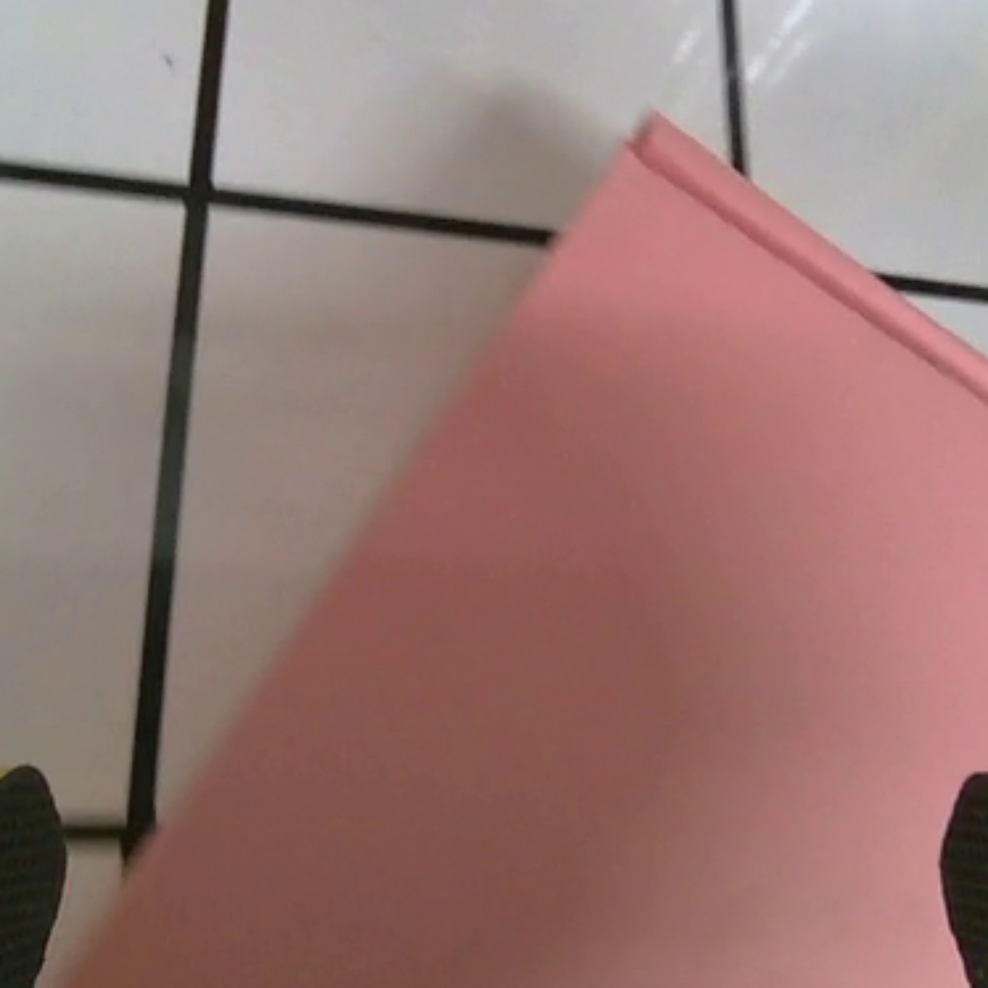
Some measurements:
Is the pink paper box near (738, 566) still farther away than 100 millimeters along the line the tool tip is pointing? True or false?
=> False.
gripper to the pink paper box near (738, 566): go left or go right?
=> Right.
